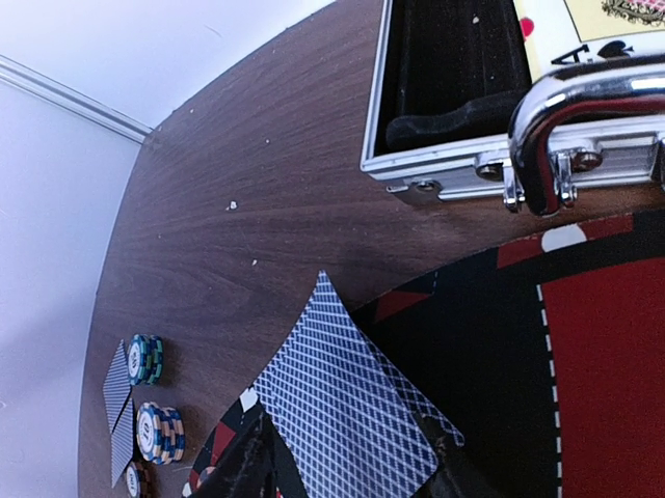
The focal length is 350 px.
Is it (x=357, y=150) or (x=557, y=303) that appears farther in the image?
(x=357, y=150)

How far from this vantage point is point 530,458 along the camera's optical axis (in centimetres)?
7.8

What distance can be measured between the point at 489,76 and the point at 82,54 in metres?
0.506

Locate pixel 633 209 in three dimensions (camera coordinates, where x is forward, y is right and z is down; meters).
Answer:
(0.079, 0.089, -0.011)

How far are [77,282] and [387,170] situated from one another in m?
0.540

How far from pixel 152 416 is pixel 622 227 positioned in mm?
252

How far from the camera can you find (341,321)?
13.2cm

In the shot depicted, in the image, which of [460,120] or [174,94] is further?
[174,94]

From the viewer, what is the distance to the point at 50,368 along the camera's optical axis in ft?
1.276

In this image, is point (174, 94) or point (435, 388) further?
point (174, 94)

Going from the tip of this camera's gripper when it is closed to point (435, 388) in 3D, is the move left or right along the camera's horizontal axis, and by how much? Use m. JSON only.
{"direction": "right", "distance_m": 0.030}

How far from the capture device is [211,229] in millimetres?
235

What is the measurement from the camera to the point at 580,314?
0.083 m

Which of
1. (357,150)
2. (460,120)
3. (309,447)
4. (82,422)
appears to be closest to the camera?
(460,120)

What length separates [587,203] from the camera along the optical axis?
90mm

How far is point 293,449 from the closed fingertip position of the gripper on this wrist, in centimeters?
4.8

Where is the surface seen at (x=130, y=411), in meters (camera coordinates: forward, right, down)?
(0.250, -0.183, 0.146)

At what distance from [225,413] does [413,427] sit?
11.5cm

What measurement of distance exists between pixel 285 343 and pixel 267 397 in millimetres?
26

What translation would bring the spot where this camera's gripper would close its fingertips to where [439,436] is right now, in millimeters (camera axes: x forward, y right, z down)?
(-17, 23, -8)

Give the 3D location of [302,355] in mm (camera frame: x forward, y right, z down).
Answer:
(140, -14, 45)

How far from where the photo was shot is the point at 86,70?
1.236 feet

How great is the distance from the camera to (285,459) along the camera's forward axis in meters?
0.128

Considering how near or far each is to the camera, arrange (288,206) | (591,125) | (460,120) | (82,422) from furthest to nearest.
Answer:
(82,422) → (288,206) → (460,120) → (591,125)

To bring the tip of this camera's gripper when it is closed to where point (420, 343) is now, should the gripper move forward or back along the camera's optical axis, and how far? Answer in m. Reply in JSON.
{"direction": "forward", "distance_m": 0.021}

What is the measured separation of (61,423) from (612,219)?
2.123 ft

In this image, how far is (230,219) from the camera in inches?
8.71
